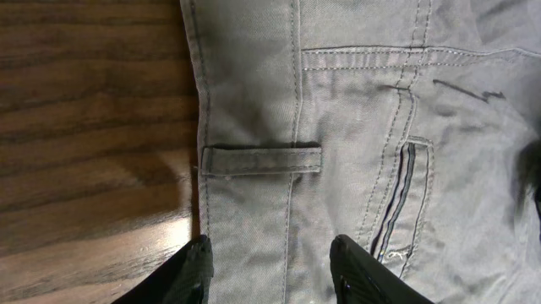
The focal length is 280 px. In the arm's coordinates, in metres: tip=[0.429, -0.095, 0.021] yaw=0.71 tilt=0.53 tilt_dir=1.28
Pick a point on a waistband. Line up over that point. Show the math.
Waistband: at (254, 212)
Where the gripper would land: (243, 221)
Offset right in the picture ≈ 0.005 m
Offset up in the picture ≈ 0.003 m
Picture right, in the arm's axes = (cos(yaw), sin(yaw)) = (cos(0.71), sin(0.71)) = (0.758, 0.652)
Picture up, in the arm's axes = (-sin(yaw), cos(yaw)) = (-0.652, 0.758)
Move = offset right × picture right + offset up × picture up = 0.005 × (0.758, 0.652) + 0.003 × (-0.652, 0.758) = (0.002, 0.006) m
Target = tip + move = (0.429, -0.095) + (0.002, 0.006) = (0.431, -0.089) m
Length of the move = √(0.002² + 0.006²) = 0.006 m
Lined up already (within 0.02 m)? 0.006 < 0.02, so yes
